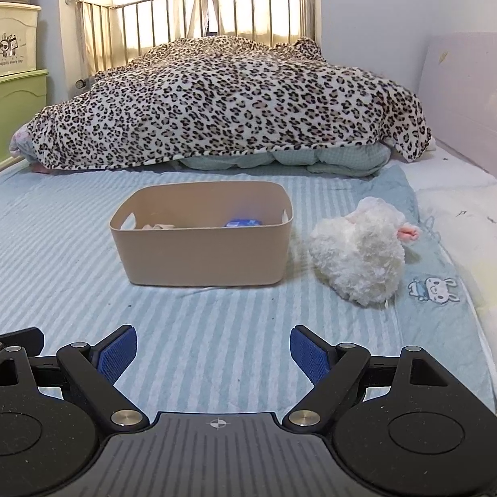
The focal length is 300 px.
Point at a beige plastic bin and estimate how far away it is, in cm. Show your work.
Location: (204, 251)
Edges: (112, 235), (290, 232)
Size in pixels = sqrt((290 - 112)**2 + (235 - 232)**2) = 178 px
True size ~ 27.4 cm
Distance = focal length * true size / size in pixels = 300 * 27.4 / 178 = 46.2 cm
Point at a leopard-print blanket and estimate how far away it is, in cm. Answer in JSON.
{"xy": [231, 102], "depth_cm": 80.4}
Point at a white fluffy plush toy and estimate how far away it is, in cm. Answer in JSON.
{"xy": [359, 253], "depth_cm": 41.5}
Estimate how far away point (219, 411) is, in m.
0.326
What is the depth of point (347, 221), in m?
0.499
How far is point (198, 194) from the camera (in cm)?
60.9
